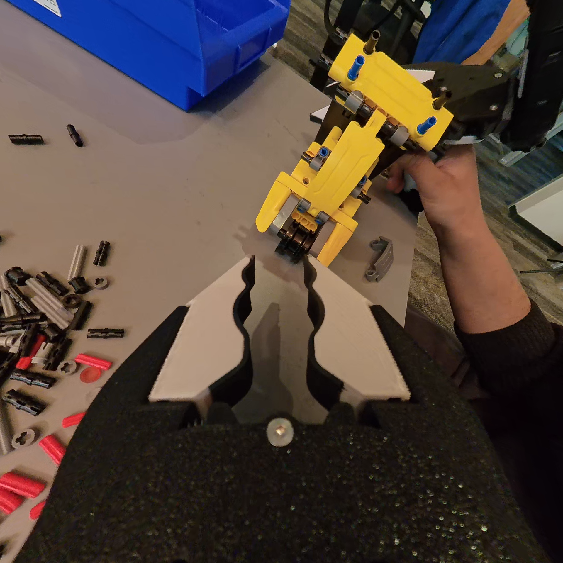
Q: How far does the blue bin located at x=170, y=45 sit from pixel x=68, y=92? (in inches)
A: 3.5 in
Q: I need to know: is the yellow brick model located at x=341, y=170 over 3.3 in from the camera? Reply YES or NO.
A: YES
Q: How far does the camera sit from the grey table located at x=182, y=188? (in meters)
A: 0.190 m
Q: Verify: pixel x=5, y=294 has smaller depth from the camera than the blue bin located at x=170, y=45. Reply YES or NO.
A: YES
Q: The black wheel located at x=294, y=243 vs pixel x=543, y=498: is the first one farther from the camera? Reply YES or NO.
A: NO
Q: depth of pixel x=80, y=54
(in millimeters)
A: 208 mm
